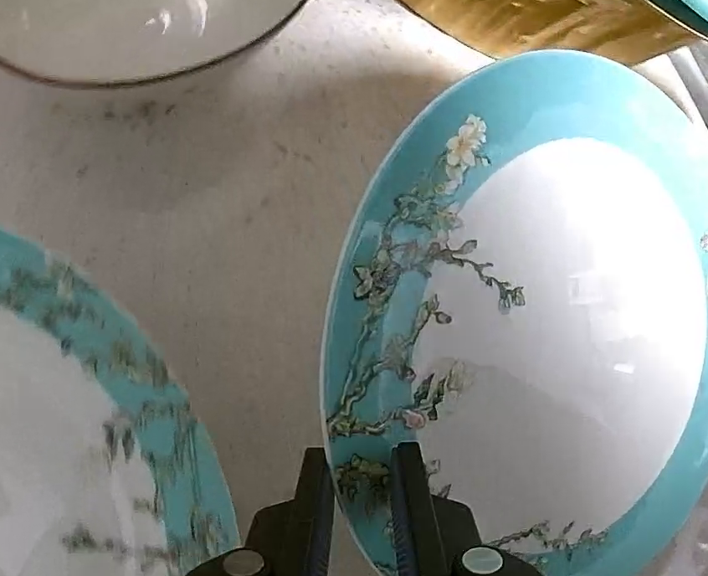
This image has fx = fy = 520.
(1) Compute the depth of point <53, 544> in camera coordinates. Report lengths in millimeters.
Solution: about 148 millimeters
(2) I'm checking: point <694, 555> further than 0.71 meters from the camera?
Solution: no
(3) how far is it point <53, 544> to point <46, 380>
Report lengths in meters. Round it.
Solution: about 0.06 meters
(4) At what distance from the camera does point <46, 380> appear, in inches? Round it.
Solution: about 6 inches
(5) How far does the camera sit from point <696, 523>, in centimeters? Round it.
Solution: about 29 centimeters
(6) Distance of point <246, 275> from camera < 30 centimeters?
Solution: yes
